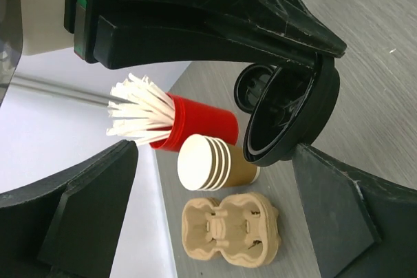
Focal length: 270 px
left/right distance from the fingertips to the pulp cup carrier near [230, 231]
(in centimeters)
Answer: 2.0 cm right.
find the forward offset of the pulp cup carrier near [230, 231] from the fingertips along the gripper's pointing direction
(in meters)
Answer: Roughly 0.057 m.
